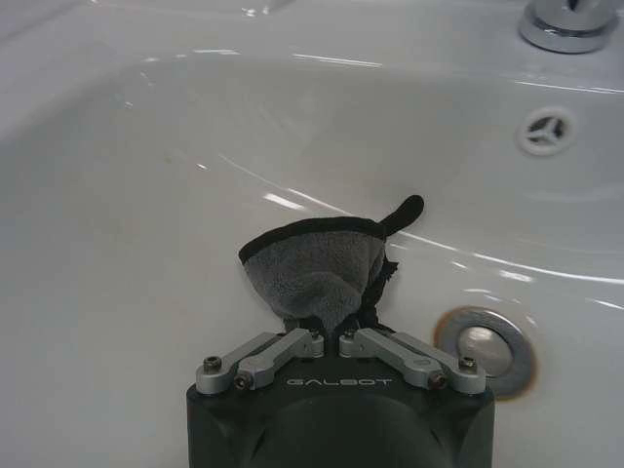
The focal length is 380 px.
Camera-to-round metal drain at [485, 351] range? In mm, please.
I'd say 232 mm.
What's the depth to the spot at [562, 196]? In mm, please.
The camera is 223 mm from the spot at [562, 196].
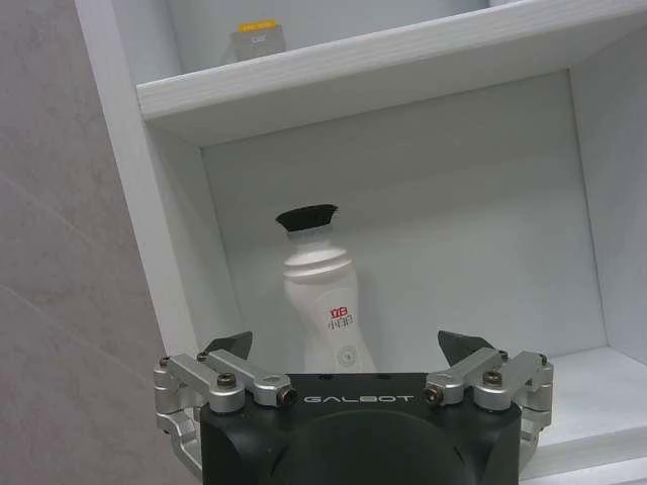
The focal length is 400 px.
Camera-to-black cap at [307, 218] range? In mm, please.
I'd say 222 mm.
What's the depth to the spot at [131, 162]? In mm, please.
The camera is 189 mm from the spot at [131, 162].
